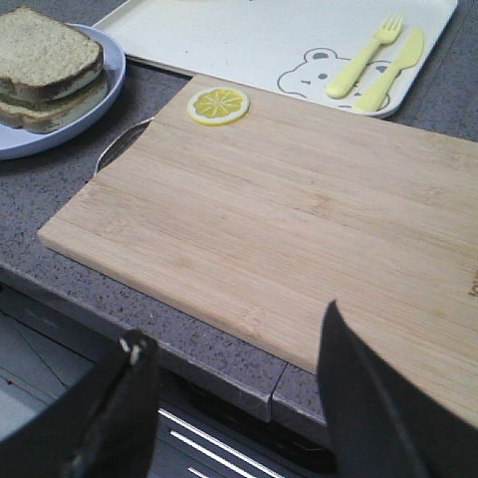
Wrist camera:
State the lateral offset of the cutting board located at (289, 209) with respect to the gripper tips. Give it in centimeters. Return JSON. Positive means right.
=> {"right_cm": 4.4}
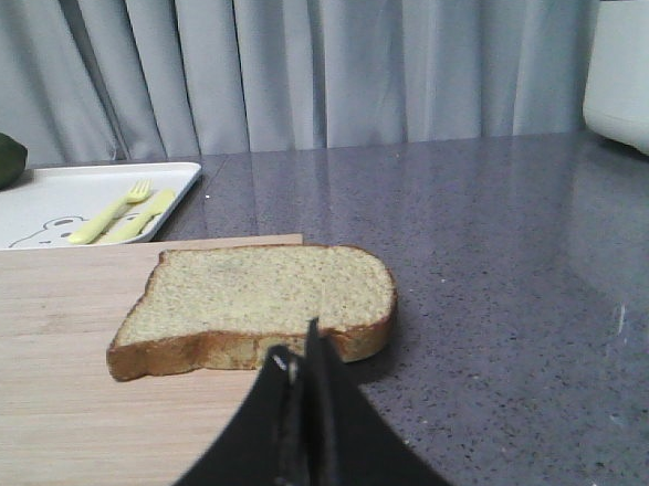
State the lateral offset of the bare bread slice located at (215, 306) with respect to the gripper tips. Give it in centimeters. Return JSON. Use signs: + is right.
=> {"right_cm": -4.5}
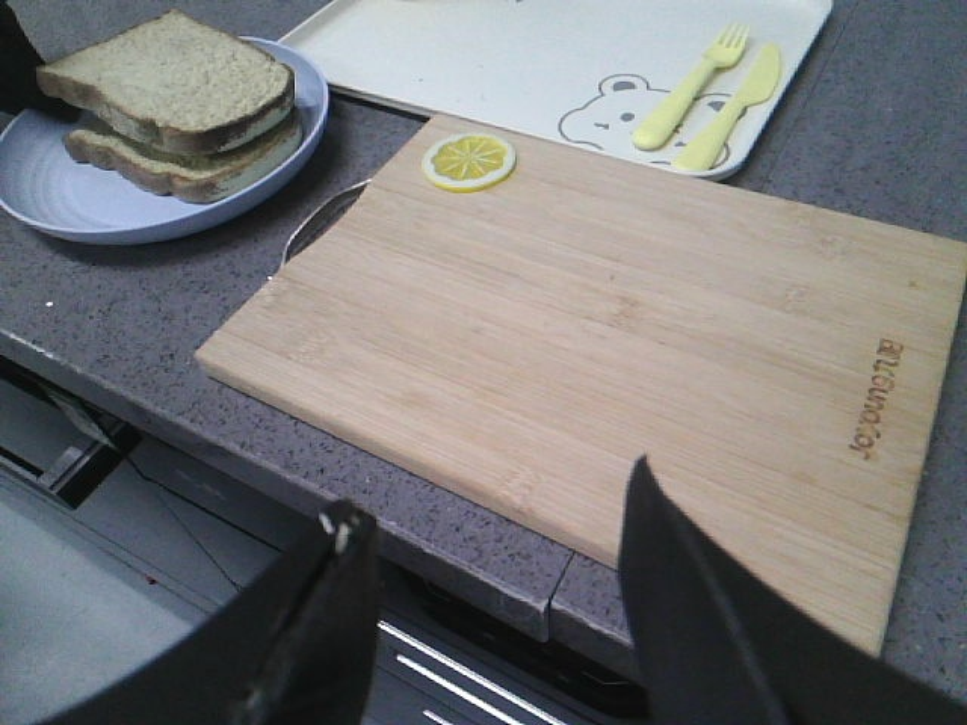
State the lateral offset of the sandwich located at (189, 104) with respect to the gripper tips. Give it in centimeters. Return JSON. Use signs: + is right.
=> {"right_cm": -18.6}
